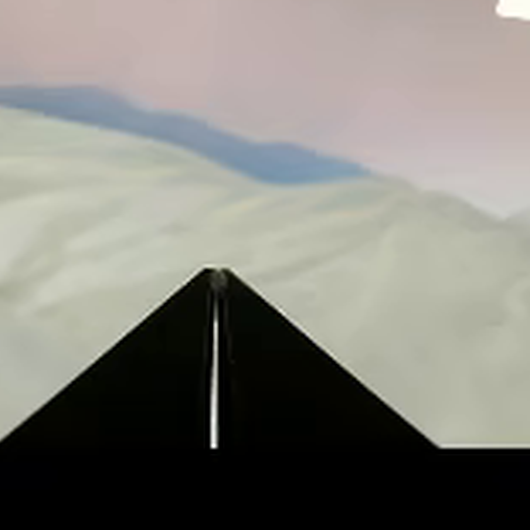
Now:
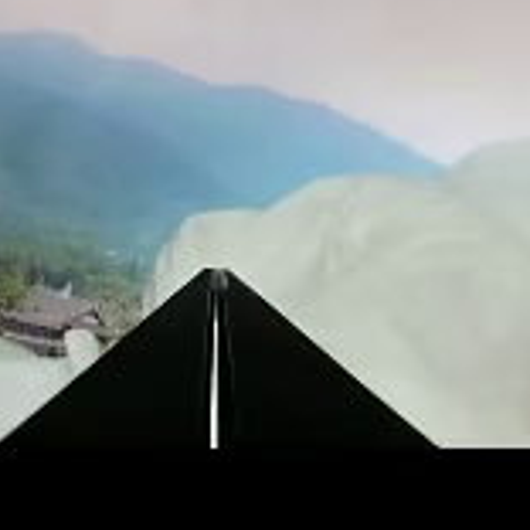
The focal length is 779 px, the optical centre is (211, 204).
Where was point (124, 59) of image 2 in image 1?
[162, 120]
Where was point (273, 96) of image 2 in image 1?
[306, 158]
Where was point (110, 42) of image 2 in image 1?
[149, 104]
